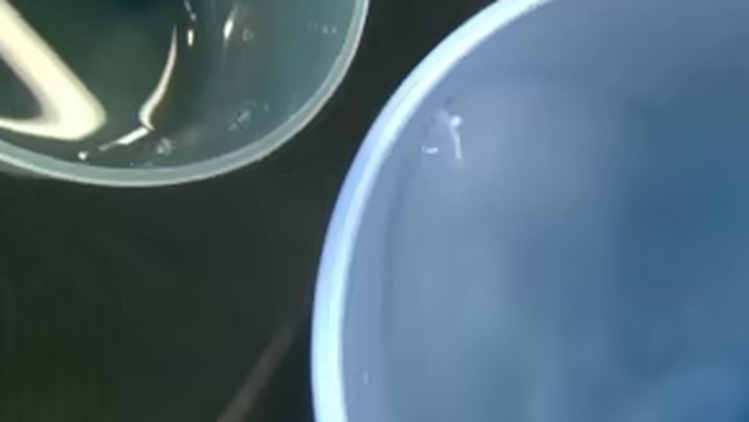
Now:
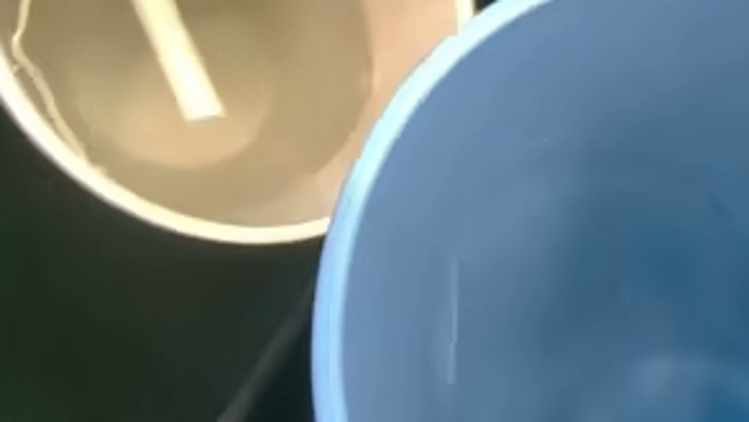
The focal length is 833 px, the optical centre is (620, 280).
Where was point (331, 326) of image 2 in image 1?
on the gripper
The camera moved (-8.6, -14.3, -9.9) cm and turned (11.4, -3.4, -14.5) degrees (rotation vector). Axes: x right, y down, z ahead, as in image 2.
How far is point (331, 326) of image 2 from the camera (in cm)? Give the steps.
Same point in image 1: it moves with the camera, so can't triangulate
Depth ≈ 6.9 cm
